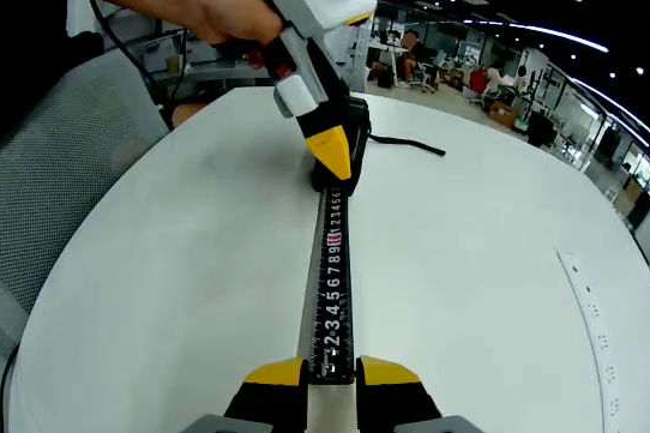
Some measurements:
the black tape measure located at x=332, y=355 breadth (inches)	0.8
